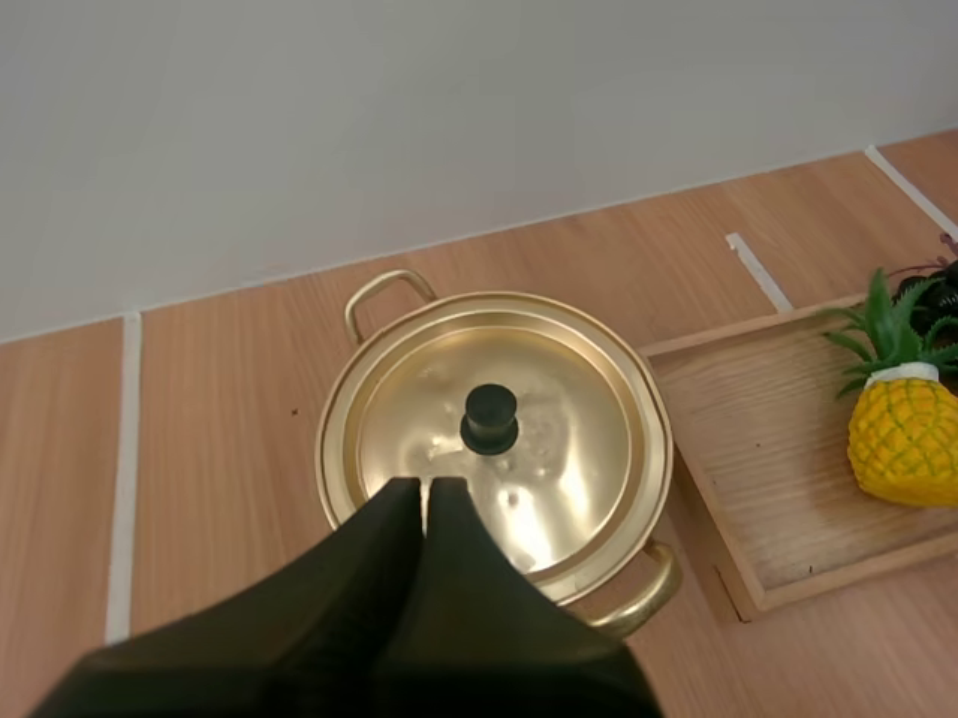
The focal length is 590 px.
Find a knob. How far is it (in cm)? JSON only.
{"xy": [490, 418], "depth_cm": 25.7}
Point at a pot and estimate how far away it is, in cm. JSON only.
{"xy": [496, 495], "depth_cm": 26.3}
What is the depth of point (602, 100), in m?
0.388
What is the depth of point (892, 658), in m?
0.288
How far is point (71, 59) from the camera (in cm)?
27.7
